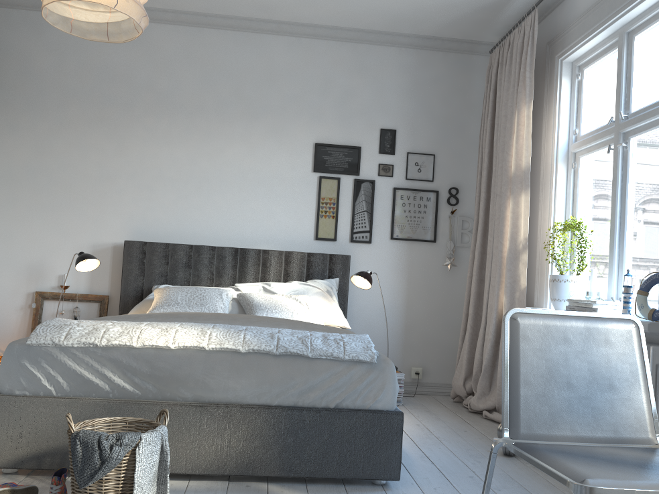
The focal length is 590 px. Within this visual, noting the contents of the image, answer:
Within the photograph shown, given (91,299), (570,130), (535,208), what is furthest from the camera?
(91,299)

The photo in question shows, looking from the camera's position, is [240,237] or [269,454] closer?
[269,454]

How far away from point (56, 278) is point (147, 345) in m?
2.45

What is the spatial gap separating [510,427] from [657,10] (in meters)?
2.50

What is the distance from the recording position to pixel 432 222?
4.75m

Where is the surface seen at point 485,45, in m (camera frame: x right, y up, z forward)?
(1.24, 1.61, 4.78)

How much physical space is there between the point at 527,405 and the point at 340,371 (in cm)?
96

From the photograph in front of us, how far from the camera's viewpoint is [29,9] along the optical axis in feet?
14.8

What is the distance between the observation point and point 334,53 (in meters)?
4.75

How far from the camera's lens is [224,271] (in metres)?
4.41

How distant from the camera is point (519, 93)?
3.87 m

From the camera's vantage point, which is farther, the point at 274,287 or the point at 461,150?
the point at 461,150

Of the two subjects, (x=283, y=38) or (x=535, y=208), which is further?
(x=283, y=38)

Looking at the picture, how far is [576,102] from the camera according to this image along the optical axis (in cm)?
382

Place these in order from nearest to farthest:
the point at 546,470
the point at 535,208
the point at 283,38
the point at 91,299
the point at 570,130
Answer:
the point at 546,470 → the point at 570,130 → the point at 535,208 → the point at 91,299 → the point at 283,38

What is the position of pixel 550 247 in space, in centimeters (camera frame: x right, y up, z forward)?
(141, 0, 380)

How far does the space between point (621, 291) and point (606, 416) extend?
1.76 meters

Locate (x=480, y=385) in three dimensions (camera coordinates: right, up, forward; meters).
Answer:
(1.00, -0.92, 3.94)

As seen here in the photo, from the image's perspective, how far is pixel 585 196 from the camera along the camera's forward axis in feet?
12.1

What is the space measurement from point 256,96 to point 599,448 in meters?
3.77

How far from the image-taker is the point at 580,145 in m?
3.69

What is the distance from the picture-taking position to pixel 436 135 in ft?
15.8

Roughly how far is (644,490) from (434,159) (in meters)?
3.79
